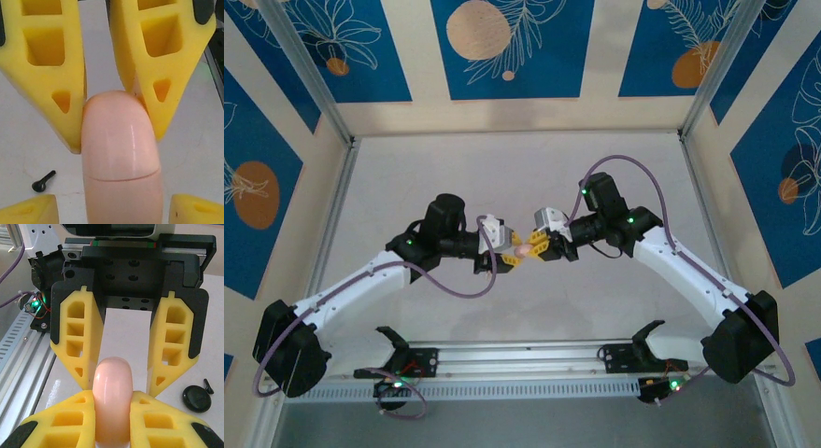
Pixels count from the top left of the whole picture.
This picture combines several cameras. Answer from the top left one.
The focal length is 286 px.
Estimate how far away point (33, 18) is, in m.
0.07
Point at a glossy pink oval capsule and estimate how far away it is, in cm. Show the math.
Location: (119, 176)
Edge pixels: (83, 178), (161, 171)
Span in pixels = √((161 − 83)² + (178 − 171)²) = 78 px
True span ≈ 1.9 cm
Distance = focal length × true span ÷ span in pixels = 286 × 1.9 ÷ 78 = 7.0 cm
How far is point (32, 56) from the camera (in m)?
0.08
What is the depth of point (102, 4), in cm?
60.3
